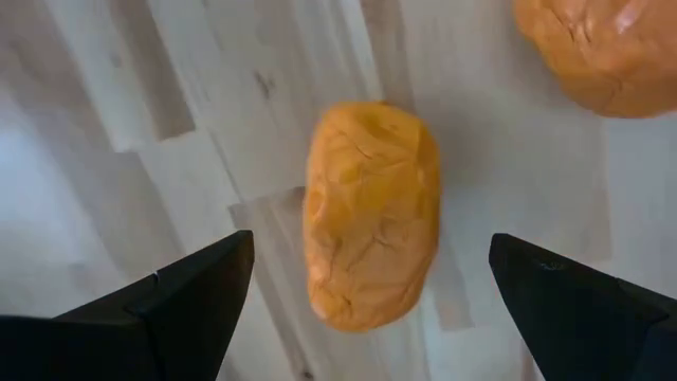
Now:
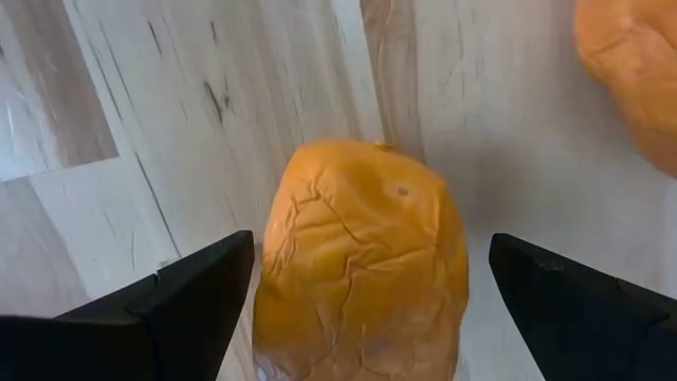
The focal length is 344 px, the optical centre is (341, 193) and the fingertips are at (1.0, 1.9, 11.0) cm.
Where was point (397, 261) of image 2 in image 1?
[392, 167]
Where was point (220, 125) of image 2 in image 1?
[267, 101]
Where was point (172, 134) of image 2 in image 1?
[234, 111]
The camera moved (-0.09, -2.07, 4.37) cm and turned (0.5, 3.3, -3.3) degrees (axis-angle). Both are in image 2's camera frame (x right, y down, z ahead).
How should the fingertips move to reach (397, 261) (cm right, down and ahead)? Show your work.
Same point in image 1: (392, 167)
Lens distortion: small
With the camera's turn undone = (392, 167) rotated by (-0.5, -3.3, 3.3) degrees = (373, 173)
Shift in y = 173 − 261 = -88 px
Pixels from centre = 173 − 193 = -20 px
Depth = (focal length × move down − pixels from centre × move ahead) ÷ shift = (344 × (-2.07) − (-20) × 4.37) ÷ (-88) = (-712.08 − (-87.4)) ÷ (-88) = -624.68 ÷ (-88) = 7.1 cm
Right of the camera = (x − centre x) × depth ÷ focal length = (397 − 341) × 7.1 ÷ 344 = 1.2 cm
Down from the camera = (y − centre y) × depth ÷ focal length = (261 − 193) × 7.1 ÷ 344 = 1.4 cm
From the fingertips = (right, down, depth) − fingertips = (1.2, 1.4, 7.1) − (1.0, 1.9, 11.0) = (0.2, -0.5, -3.9) cm
Between the fingers? maybe
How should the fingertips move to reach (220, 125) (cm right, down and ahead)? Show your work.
Same point in image 1: (267, 101)
Lens distortion: small
With the camera's turn undone = (267, 101) rotated by (-0.5, -3.3, 3.3) degrees = (252, 98)
Shift in x = 252 − 220 = 32 px
Pixels from centre = 252 − 341 = -89 px
Depth = (focal length × move right − pixels from centre × move ahead) ÷ shift = (344 × (-0.09) − (-89) × 4.37) ÷ 32 = (-30.96 − (-388.93)) ÷ 32 = 357.97 ÷ 32 = 11.2 cm
Right of the camera = (x − centre x) × depth ÷ focal length = (220 − 341) × 11.2 ÷ 344 = -3.9 cm
Down from the camera = (y − centre y) × depth ÷ focal length = (125 − 193) × 11.2 ÷ 344 = -2.2 cm
From the fingertips = (right, down, depth) − fingertips = (-3.9, -2.2, 11.2) − (1.0, 1.9, 11.0) = (-4.9, -4.1, 0.2) cm
Between the fingers? no
